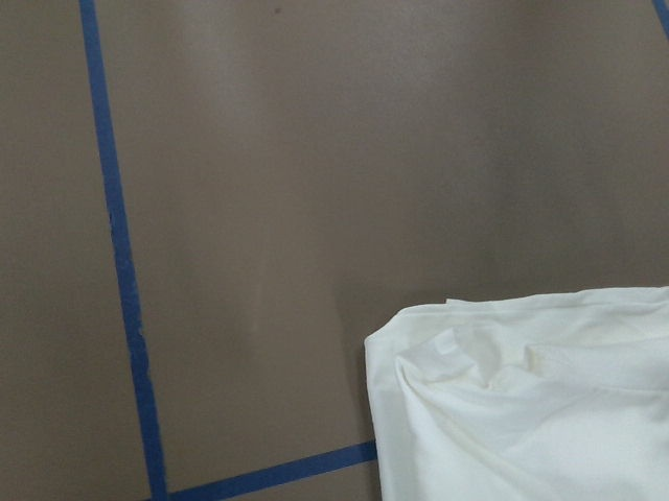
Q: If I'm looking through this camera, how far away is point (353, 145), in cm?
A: 30.9 centimetres
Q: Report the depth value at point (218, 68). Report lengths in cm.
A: 31.5 centimetres
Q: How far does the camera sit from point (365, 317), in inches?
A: 11.2 inches
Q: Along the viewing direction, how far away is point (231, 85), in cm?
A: 31.3 centimetres
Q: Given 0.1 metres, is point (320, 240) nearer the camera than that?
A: No
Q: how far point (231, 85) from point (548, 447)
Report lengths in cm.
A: 28.6 centimetres
